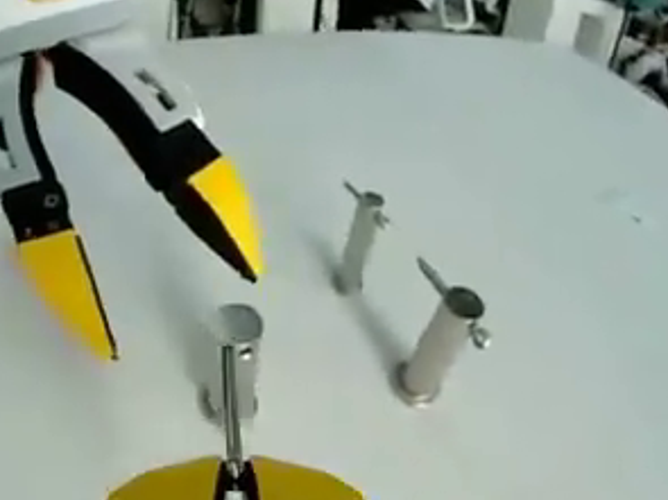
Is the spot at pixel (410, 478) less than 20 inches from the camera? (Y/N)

Y

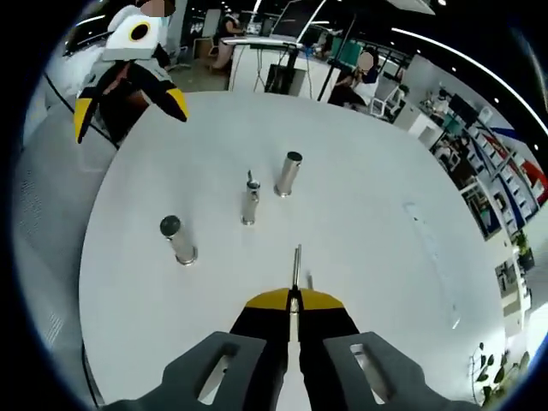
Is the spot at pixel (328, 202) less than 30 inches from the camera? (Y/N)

Y

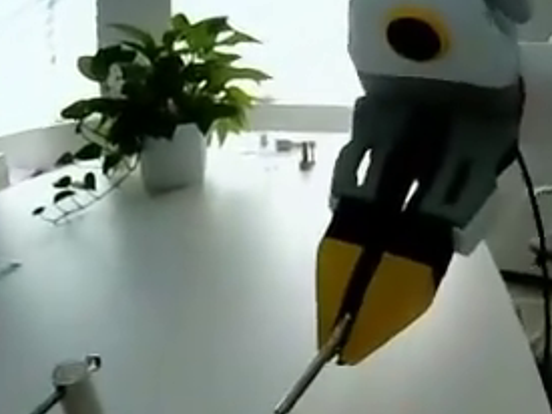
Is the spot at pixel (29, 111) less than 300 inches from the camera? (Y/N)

Y

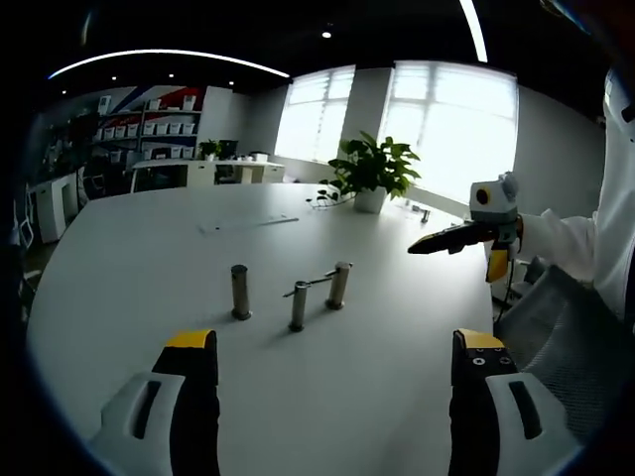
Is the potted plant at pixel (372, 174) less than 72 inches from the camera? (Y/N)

Y

